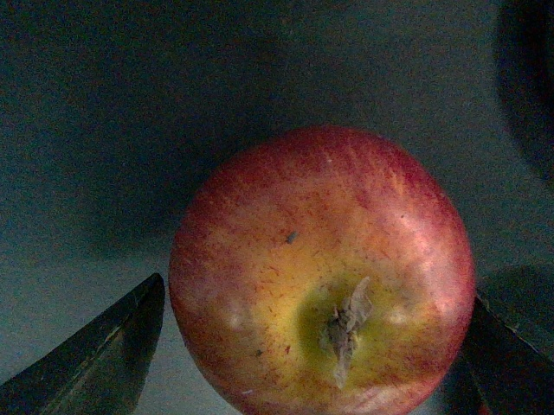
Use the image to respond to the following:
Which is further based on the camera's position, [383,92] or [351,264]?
[383,92]

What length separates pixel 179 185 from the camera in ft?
0.380

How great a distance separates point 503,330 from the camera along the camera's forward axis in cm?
7.4

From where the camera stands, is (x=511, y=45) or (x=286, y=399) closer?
(x=286, y=399)

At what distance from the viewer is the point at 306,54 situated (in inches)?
4.41

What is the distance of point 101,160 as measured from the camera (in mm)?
112

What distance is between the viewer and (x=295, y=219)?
0.064 meters

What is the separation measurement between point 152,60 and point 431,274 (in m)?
0.102

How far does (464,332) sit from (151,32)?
0.396 feet

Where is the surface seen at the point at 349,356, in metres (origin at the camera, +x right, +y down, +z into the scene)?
(0.014, 0.028, 0.065)

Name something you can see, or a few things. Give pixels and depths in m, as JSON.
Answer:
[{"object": "red apple", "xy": [320, 260], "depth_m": 0.065}]

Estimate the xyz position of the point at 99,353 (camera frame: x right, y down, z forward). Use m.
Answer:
(-0.035, 0.028, 0.067)

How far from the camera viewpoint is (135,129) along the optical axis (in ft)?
0.366

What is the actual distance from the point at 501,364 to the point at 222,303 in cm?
6.1

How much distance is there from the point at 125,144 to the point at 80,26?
3.8 centimetres

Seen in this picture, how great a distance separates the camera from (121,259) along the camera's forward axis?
0.384 ft

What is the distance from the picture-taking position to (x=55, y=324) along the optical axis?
0.118 m
